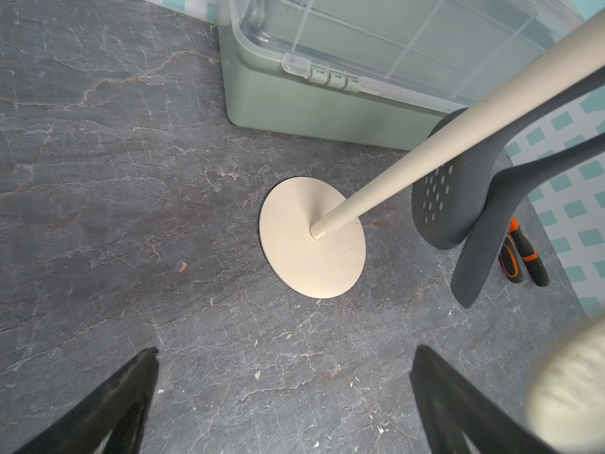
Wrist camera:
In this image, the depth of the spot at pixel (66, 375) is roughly one hundred sixty-seven millimetres.
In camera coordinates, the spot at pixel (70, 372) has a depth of one hundred sixty-eight millimetres.
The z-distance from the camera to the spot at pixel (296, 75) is two hundred thirty millimetres.
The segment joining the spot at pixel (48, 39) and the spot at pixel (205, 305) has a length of three hundred one millimetres.
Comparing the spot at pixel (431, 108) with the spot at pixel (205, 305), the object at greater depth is the spot at pixel (431, 108).
